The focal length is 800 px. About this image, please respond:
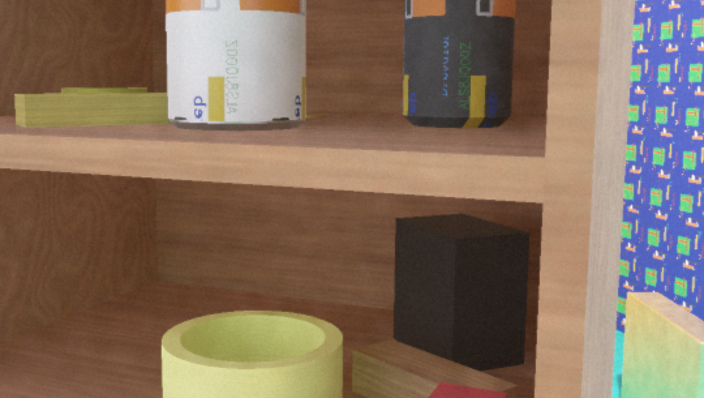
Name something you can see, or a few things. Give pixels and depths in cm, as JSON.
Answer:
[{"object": "block", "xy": [462, 289], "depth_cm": 49.3}, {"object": "jar", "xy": [459, 38], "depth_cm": 42.3}]

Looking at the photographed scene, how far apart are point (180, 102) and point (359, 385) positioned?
193 mm

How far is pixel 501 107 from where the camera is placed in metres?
0.437

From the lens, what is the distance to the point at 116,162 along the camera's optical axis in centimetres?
34.2

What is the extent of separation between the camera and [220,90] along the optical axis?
39.2 cm

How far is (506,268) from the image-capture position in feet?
1.655

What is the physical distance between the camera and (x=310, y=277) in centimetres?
65.8

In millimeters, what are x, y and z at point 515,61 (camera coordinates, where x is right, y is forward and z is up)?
(117, 576, 98)

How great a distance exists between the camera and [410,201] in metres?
0.619

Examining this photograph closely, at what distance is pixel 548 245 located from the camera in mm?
281

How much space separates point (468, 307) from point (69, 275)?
1.005 feet

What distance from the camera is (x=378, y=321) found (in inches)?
23.84

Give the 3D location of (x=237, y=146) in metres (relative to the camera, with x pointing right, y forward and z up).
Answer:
(-0.046, 0.320, 0.021)
